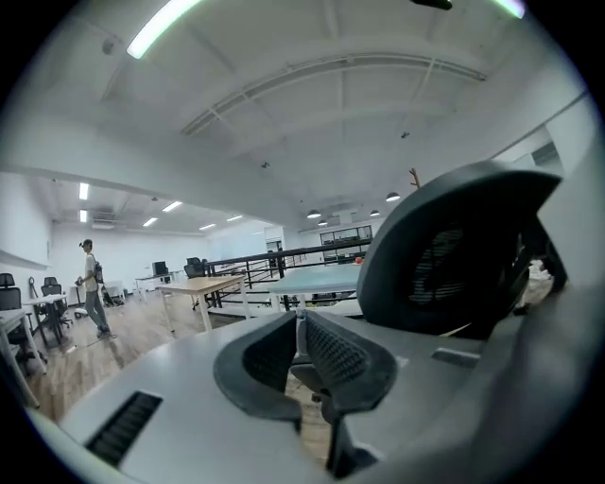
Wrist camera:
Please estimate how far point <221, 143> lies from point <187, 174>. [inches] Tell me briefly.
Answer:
From point <221, 143> to point <187, 174> it is 47.1 in.
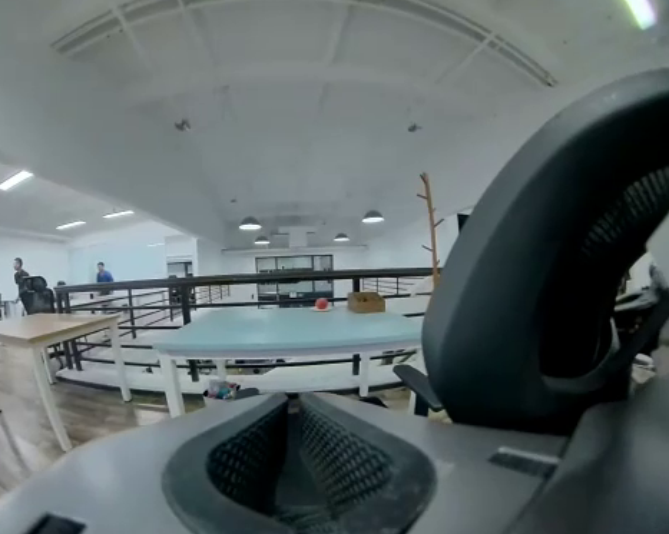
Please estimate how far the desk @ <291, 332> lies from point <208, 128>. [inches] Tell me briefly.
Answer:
From the desk @ <291, 332> to point <208, 128> it is 162.9 in.
